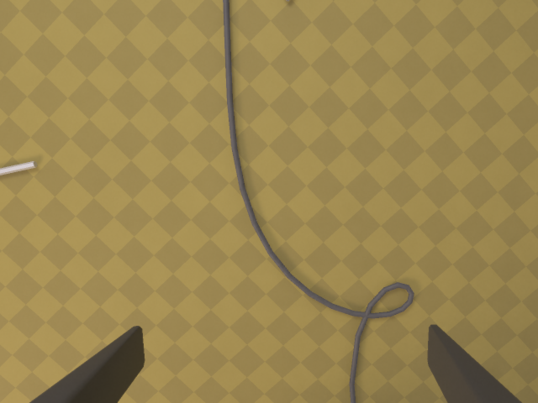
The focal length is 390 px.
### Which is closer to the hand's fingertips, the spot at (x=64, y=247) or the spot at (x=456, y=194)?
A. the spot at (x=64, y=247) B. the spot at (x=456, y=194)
B

